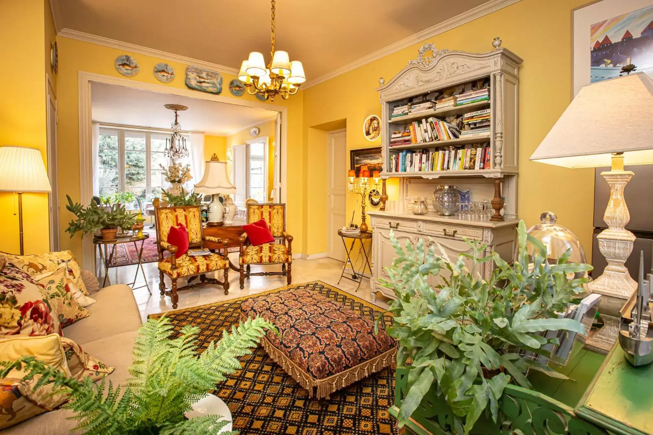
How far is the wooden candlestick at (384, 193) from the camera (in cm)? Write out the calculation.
Edges: (385, 178), (383, 211)
Real size ≈ 37.9 cm
Size in the image = √((385 - 383)² + (211 - 178)²) = 33 px
Focal length ≈ 340 px
Distance from the camera = focal length × real size / size in the image = 340 × 37.9 / 33 = 390.5 cm
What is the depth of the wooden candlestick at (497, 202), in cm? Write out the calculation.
Edges: (498, 178), (496, 221)
Real size ≈ 37.3 cm
Size in the image = √((498 - 496)² + (221 - 178)²) = 43 px
Distance from the camera = focal length × real size / size in the image = 340 × 37.3 / 43 = 294.9 cm
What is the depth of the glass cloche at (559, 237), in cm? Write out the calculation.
Edges: (544, 212), (582, 263)
Real size ≈ 25.1 cm
Size in the image = √((582 - 544)² + (263 - 212)²) = 64 px
Distance from the camera = focal length × real size / size in the image = 340 × 25.1 / 64 = 133.3 cm
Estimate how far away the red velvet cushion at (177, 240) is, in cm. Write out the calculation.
Edges: (179, 223), (179, 257)
Real size ≈ 38.1 cm
Size in the image = 257 - 223 = 34 px
Distance from the camera = focal length × real size / size in the image = 340 × 38.1 / 34 = 381.0 cm
